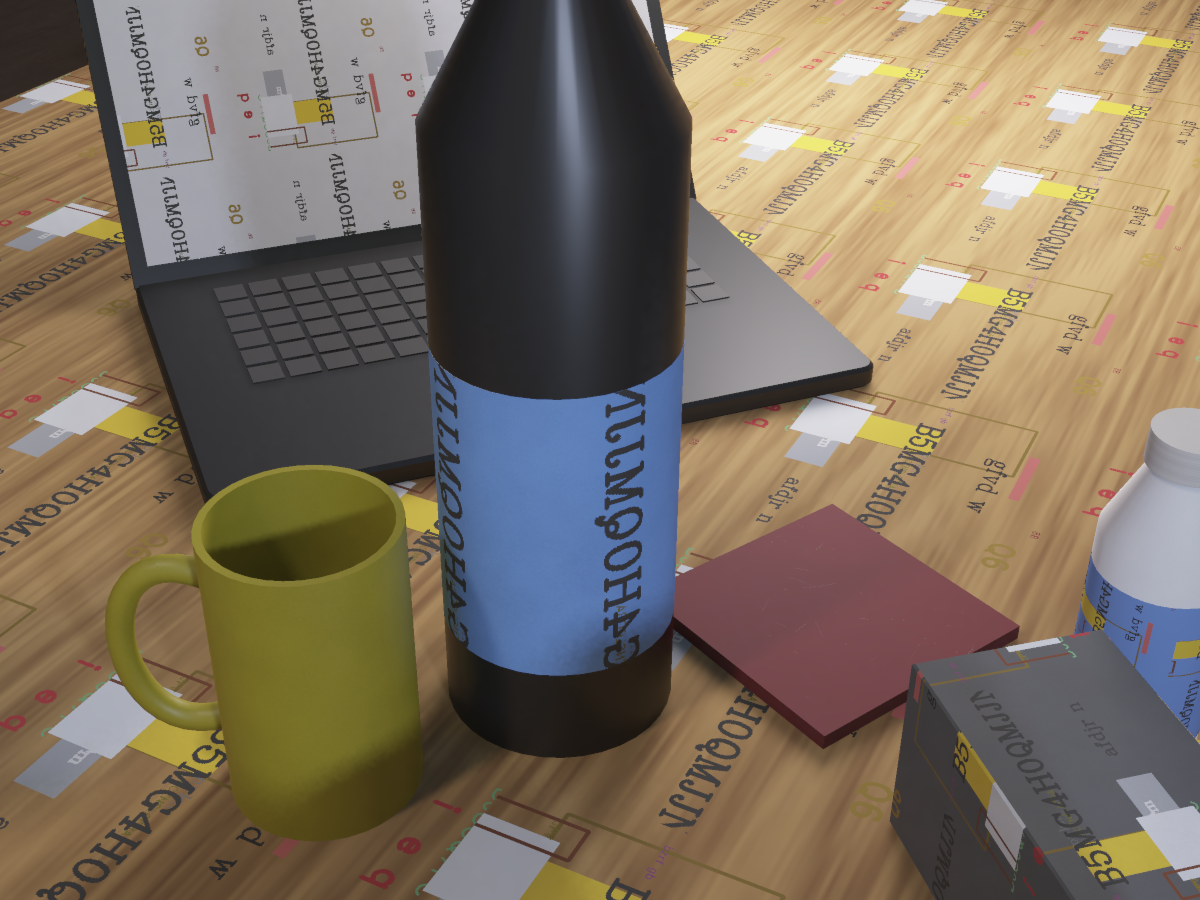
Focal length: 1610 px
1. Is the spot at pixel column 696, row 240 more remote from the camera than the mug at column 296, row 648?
yes
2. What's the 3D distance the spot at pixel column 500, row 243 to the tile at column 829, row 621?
24.8 cm
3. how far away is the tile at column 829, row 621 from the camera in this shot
65.8 cm
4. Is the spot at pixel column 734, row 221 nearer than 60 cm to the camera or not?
no
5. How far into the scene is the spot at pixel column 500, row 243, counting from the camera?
48.9 cm
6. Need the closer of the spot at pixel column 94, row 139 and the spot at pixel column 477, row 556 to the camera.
the spot at pixel column 477, row 556
